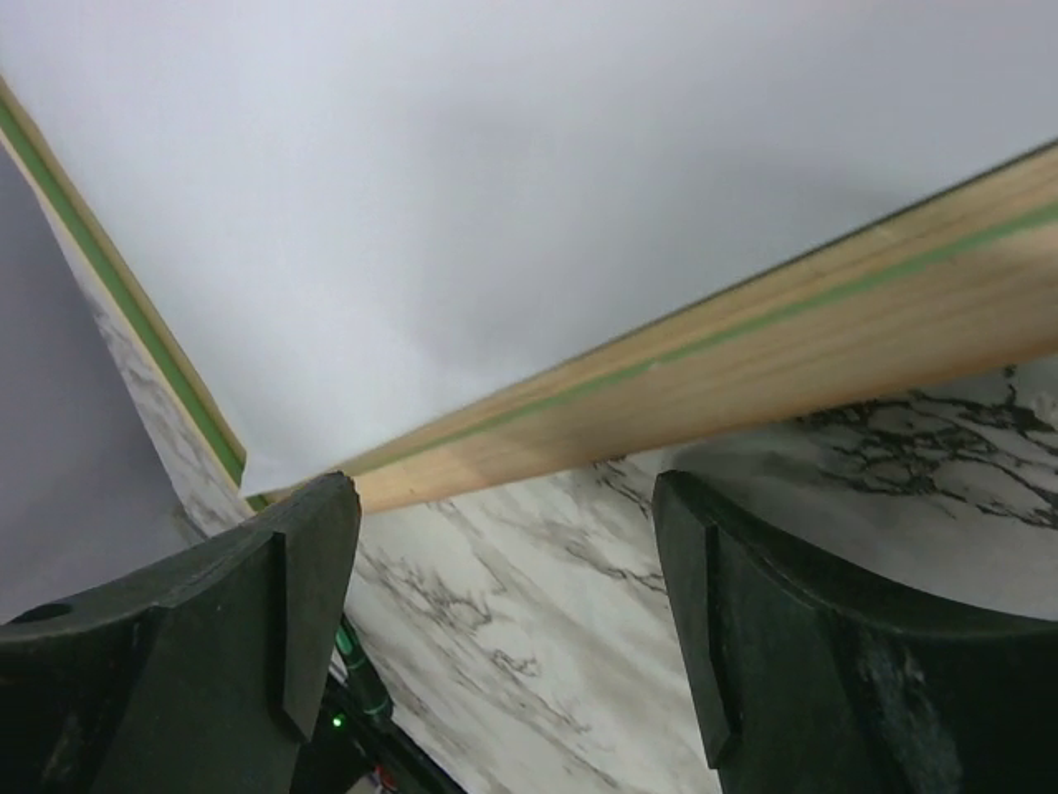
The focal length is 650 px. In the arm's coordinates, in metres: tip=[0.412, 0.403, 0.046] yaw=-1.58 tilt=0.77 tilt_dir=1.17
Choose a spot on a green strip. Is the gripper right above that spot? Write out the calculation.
Green strip: pixel (45, 181)
Where the gripper would land: (546, 457)
Offset right in the picture ≈ -0.374 m
Offset up in the picture ≈ 0.001 m
Picture right, in the arm's axes = (cos(yaw), sin(yaw)) = (cos(-1.58), sin(-1.58)) = (-0.009, -1.000)
Picture up, in the arm's axes = (-sin(yaw), cos(yaw)) = (1.000, -0.009)
Move = offset right × picture right + offset up × picture up = -0.374 × (-0.009, -1.000) + 0.001 × (1.000, -0.009) = (0.004, 0.374) m
Target = tip + move = (0.412, 0.403) + (0.004, 0.374) = (0.416, 0.777) m
Length of the move = √(0.004² + 0.374²) = 0.374 m
Lined up (within 0.02 m)? 0.374 ≥ 0.02, so no
